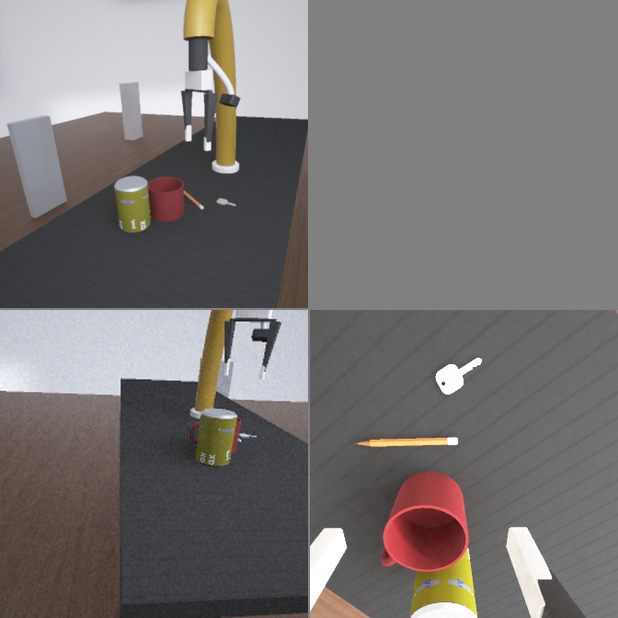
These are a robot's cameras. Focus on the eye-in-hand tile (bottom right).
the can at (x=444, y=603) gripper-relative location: 0.01 m to the right / 0.14 m down / 0.06 m forward
